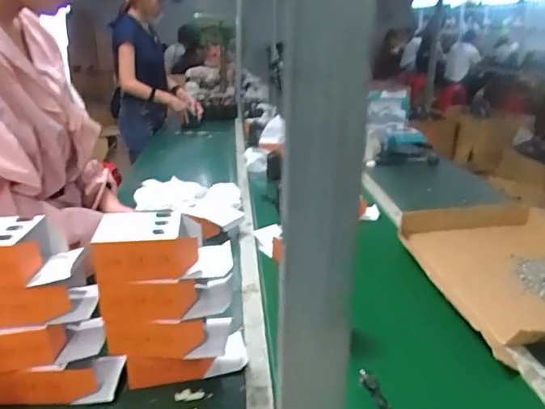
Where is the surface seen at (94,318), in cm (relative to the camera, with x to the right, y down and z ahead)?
(-28.7, 18.3, 76.1)

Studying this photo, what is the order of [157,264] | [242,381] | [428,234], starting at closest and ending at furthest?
1. [157,264]
2. [242,381]
3. [428,234]

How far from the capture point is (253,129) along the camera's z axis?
81.24 inches

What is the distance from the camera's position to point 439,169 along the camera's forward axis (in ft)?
5.796

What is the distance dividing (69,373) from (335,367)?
575 mm

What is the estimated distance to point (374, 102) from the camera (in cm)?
220.3

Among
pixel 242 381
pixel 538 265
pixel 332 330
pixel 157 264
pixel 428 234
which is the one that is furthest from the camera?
pixel 428 234

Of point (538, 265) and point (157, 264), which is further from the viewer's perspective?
point (538, 265)

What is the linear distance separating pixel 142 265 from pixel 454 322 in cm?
54.9

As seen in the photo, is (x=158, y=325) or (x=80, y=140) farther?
(x=80, y=140)

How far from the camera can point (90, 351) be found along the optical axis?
703 millimetres

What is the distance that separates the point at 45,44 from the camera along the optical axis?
96.8cm

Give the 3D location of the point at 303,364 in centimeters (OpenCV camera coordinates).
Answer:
(1.4, 7.4, 21.9)

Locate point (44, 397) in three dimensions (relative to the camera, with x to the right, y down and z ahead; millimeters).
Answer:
(-332, 282, 690)

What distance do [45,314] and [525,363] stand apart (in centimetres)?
74.1

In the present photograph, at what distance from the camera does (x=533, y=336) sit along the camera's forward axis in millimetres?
779

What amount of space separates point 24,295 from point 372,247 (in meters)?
0.779

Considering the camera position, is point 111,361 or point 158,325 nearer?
point 158,325

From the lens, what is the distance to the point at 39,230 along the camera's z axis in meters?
0.669

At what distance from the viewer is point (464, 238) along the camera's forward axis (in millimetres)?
1237

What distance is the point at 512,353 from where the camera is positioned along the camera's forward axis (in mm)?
796

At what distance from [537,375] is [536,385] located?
0.025m

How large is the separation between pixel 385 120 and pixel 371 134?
32.4 centimetres
